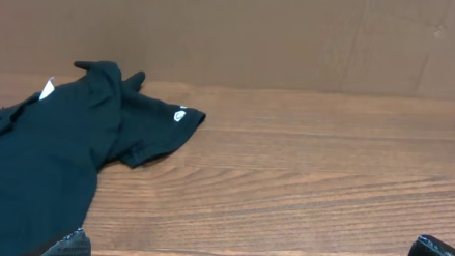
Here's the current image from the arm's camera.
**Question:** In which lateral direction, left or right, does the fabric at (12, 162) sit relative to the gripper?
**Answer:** Left

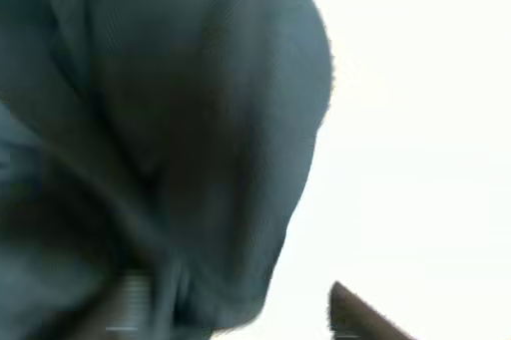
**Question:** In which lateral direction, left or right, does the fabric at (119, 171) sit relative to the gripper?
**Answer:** Left

